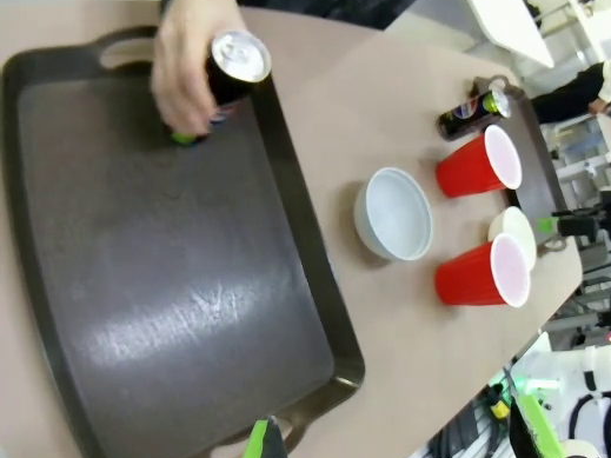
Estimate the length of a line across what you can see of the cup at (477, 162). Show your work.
Real size ~ 7.8 cm
Opposite edges: (474, 139), (481, 192)
Apparent size = sqrt((481 - 474)**2 + (192 - 139)**2) = 53 px
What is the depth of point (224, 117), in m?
0.391
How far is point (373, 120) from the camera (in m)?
0.601
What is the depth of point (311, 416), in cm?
40.7
